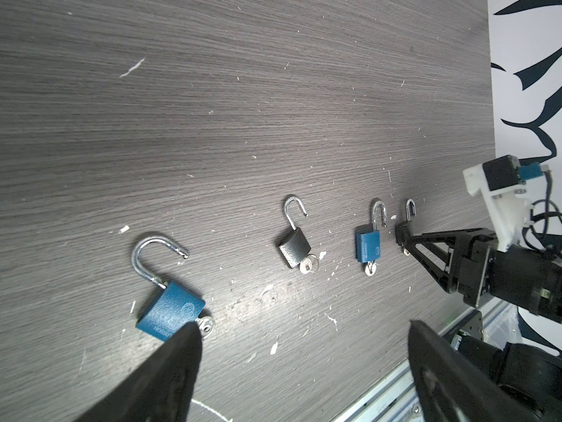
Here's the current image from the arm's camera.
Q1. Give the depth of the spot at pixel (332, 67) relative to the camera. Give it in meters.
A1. 0.28 meters

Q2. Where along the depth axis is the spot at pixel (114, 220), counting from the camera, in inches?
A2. 8 inches

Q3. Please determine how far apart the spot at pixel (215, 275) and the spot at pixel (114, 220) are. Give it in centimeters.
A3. 9 centimeters

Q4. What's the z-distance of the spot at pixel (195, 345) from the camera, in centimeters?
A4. 9 centimeters

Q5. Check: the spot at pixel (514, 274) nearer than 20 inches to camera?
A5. yep

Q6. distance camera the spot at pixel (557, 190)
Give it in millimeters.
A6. 461 millimeters

